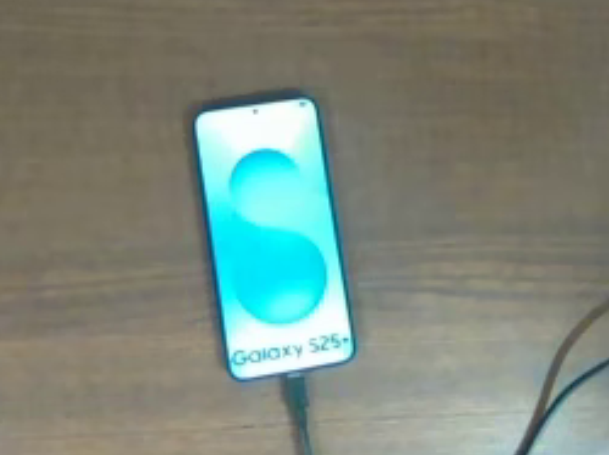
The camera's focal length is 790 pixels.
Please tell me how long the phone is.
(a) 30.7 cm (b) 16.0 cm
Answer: b
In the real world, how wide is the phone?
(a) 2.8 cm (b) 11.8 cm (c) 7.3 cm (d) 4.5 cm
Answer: c
